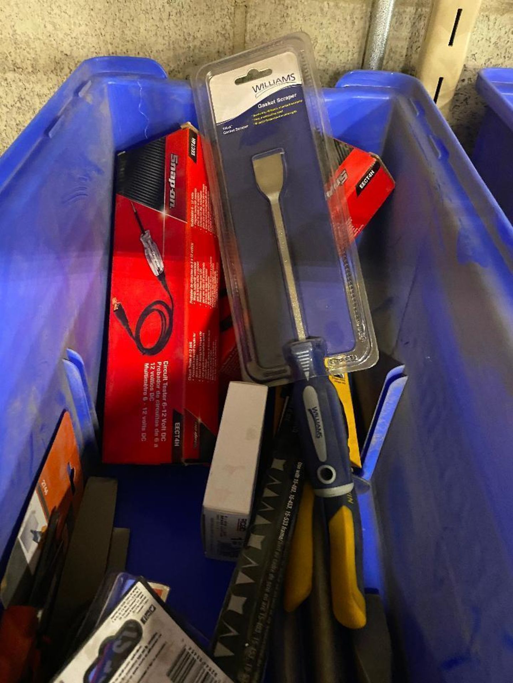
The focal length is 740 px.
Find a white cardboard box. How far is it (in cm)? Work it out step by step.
Location: (233, 470)
Opposite edges: (218, 558), (248, 382)
Apparent size = sqrt((248 - 218)^2 + (558 - 382)^2) = 179 px
True size: about 11.3 cm
Depth = focal length * true size / apparent size = 740 * 11.3 / 179 = 46.7 cm
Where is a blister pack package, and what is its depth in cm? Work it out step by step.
Location: (282, 211)
Opposite edges: (249, 50), (321, 372)
Apparent size = sqrt((321 - 249)^2 + (372 - 50)^2) = 330 px
True size: about 25.2 cm
Depth = focal length * true size / apparent size = 740 * 25.2 / 330 = 56.5 cm
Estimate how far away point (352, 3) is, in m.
0.596
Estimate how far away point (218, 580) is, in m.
0.503
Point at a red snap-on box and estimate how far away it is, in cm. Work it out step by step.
Location: (162, 307)
Opposite edges: (160, 463), (168, 135)
Apparent size = sqrt((168 - 160)^2 + (463 - 135)^2) = 328 px
True size: about 23.9 cm
Depth = focal length * true size / apparent size = 740 * 23.9 / 328 = 53.9 cm
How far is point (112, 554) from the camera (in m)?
0.505
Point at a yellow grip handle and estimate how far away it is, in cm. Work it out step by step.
Location: (299, 554)
Opposite edges: (293, 611), (309, 483)
Apparent size = sqrt((309 - 293)^2 + (611 - 483)^2) = 129 px
True size: about 8.1 cm
Depth = focal length * true size / apparent size = 740 * 8.1 / 129 = 46.5 cm
